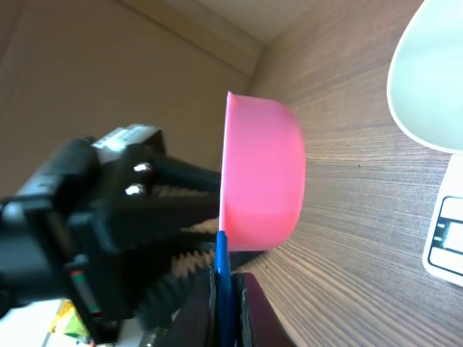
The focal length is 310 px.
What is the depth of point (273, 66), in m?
0.79
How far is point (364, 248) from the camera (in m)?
0.32
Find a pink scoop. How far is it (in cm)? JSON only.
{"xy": [264, 163], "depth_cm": 11.1}
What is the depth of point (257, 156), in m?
0.11
